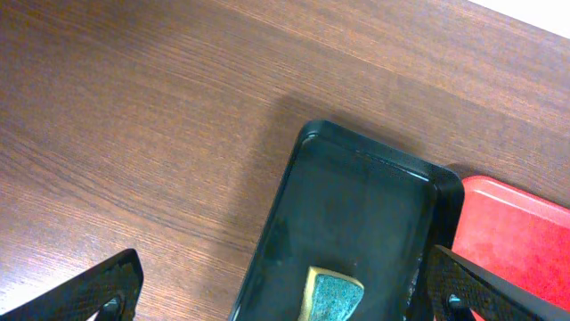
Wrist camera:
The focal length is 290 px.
Need to know if the spot at x=168, y=266 is further from the camera than the spot at x=482, y=173. (Y/N)
N

Please tell me the depth of the spot at x=363, y=44 as seen from the camera.
37.3 cm

What is the distance between the camera and the spot at x=326, y=265?
31.5 cm

Estimate the distance between the camera and the spot at x=33, y=173.
30.3 cm

